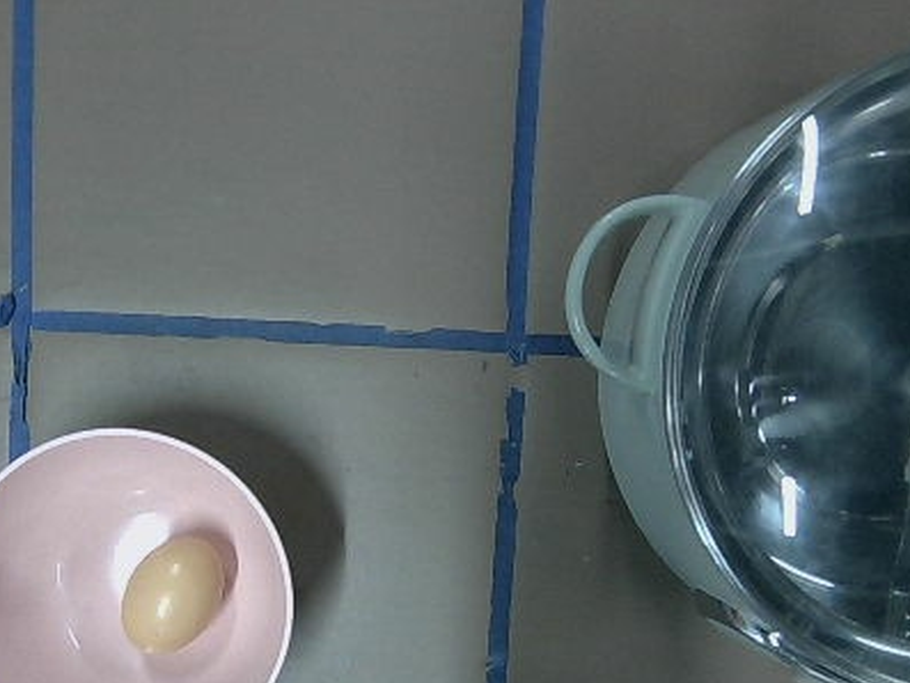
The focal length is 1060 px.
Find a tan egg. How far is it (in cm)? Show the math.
Position in the image: (175, 587)
Edge pixels: (130, 639), (216, 553)
Size in the image = sqrt((216 - 130)^2 + (639 - 553)^2) = 122 px
True size ≈ 5.6 cm
Depth = focal length * true size / size in the image = 1060 * 5.6 / 122 = 48.7 cm
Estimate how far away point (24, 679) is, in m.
0.48
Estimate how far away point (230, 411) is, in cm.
51.9
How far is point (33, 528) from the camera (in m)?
0.50
